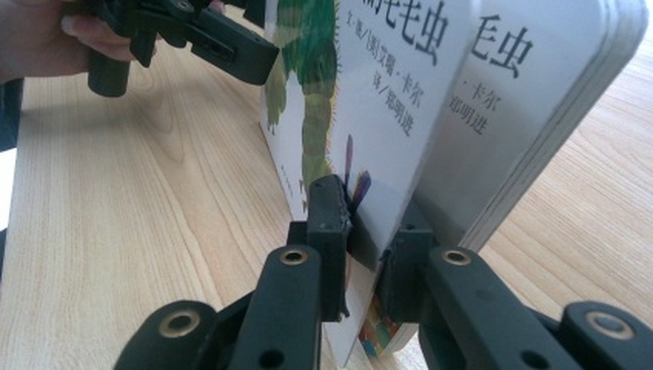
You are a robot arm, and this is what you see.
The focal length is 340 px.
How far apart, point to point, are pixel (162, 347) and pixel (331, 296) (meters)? Close to 0.039 meters.
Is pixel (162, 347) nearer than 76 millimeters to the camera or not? Yes.
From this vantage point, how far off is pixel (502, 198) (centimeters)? I'd say 7.1 centimeters.
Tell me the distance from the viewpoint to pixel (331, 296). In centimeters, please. Around 7.8 centimeters.
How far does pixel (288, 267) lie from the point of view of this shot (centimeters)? 6.6 centimeters from the camera.
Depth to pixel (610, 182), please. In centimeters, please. The camera is 18.5 centimeters from pixel (610, 182).
